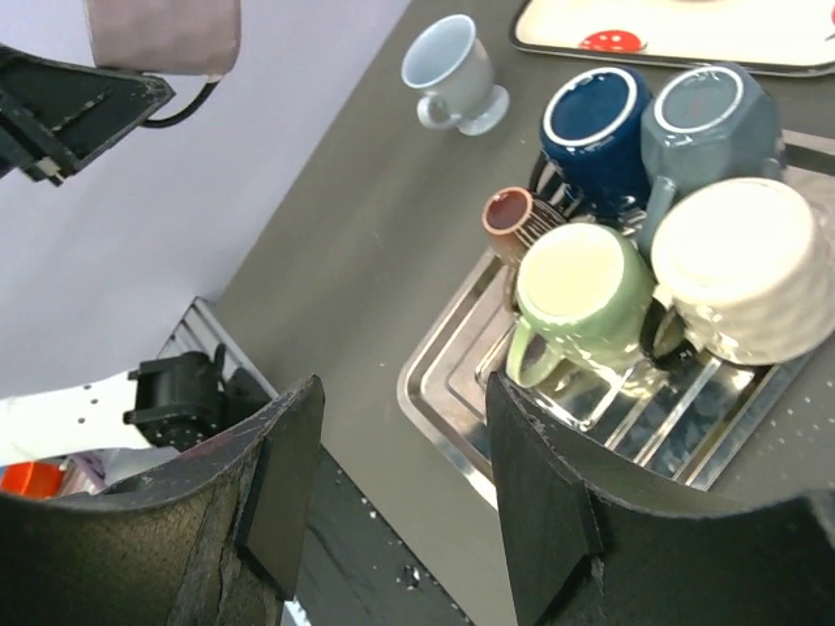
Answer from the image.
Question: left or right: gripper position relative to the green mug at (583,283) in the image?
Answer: left

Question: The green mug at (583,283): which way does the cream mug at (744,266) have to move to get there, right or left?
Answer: left

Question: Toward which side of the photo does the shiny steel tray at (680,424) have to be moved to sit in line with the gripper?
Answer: left

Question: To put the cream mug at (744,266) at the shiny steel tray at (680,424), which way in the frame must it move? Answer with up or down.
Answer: down

